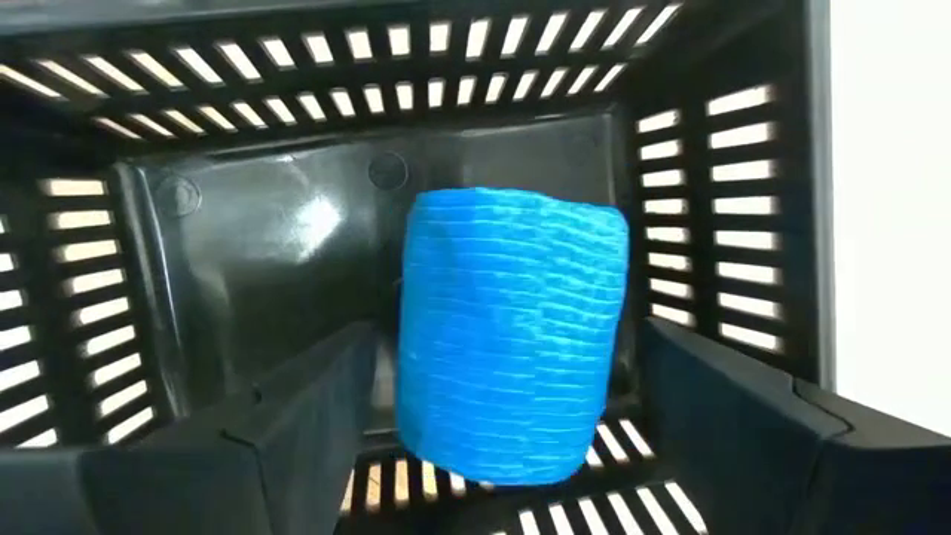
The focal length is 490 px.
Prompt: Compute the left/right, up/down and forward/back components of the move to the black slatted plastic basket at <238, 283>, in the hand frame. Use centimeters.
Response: Move the gripper 7.2 cm to the left, 0.7 cm up and 2.0 cm forward.

